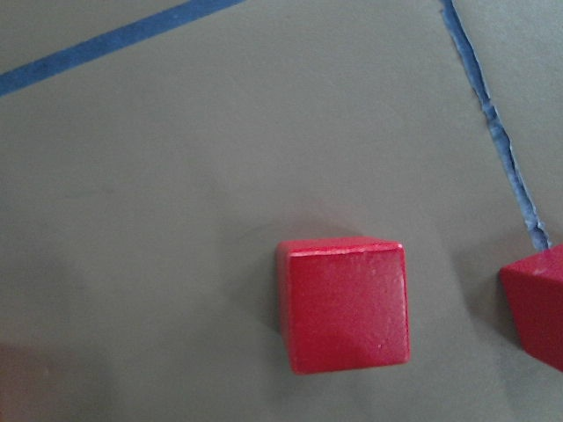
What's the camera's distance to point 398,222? 21.8 centimetres.
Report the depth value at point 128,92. 20.5 centimetres.
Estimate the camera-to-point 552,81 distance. 22.6 centimetres.
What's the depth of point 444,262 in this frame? 22.0 centimetres.
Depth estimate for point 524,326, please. 21.4 centimetres.
